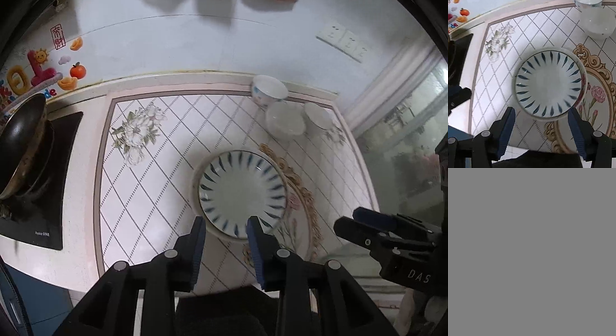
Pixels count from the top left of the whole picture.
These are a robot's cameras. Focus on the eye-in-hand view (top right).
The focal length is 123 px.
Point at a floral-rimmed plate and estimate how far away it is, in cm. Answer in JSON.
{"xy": [583, 80], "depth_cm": 28.2}
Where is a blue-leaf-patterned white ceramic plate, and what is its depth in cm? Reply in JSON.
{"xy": [549, 83], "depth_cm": 33.1}
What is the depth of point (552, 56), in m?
0.334
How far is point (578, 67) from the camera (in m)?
0.293
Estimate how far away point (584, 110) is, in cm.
29.9
